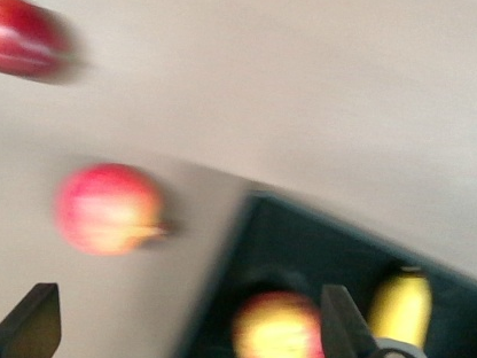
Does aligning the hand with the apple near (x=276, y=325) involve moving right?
Yes

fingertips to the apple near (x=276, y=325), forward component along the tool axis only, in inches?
It's 8 inches.

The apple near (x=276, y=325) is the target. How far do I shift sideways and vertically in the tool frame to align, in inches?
It's 2 inches right and 4 inches down in the gripper's frame.

